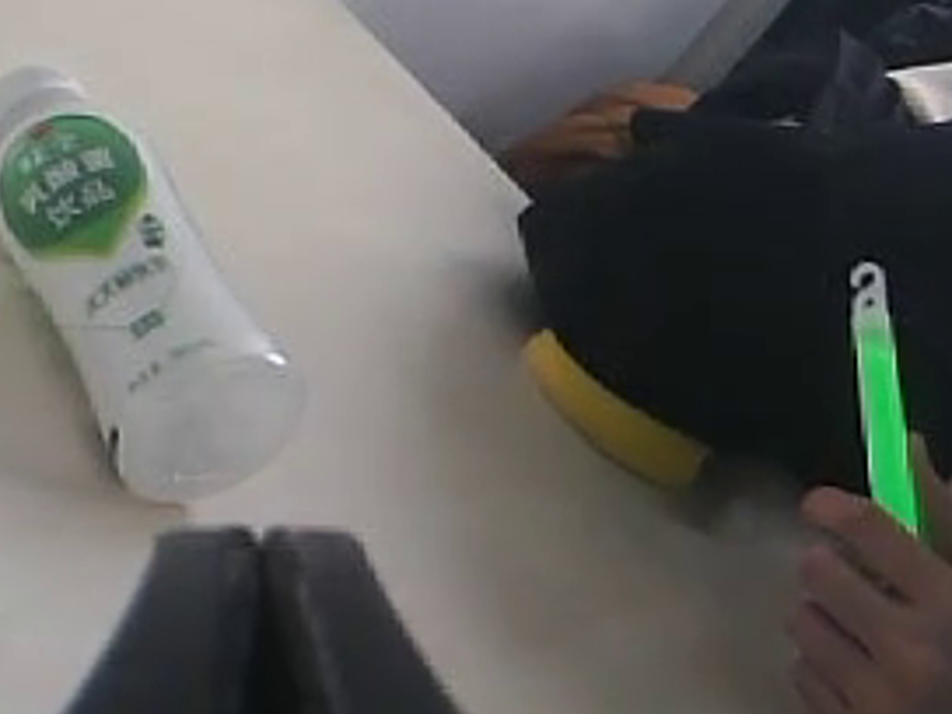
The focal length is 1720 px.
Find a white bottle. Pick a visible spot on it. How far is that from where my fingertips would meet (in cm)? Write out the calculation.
Where the fingertips would meet: at (279, 654), depth ≈ 12.0 cm
White bottle: at (197, 397), depth ≈ 52.5 cm
Forward = object depth - fingertip depth = 52.5 - 12.0 = 40.5 cm
Right of the fingertips ≈ -1.9 cm
Down from the fingertips ≈ 3.0 cm
Distance = sqrt(forward^2 + right^2 + down^2) = sqrt(40.5^2 + (-1.9)^2 + 3.0^2) = 40.7 cm
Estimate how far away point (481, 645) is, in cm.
60.0
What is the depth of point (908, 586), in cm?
64.1
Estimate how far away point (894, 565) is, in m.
0.645
